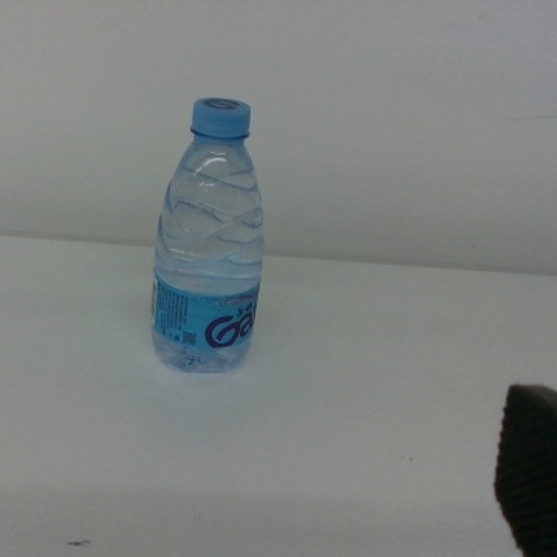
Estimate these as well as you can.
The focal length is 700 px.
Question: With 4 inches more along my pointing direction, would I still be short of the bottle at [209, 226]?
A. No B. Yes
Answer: B.

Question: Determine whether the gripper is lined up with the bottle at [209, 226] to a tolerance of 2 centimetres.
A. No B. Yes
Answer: A.

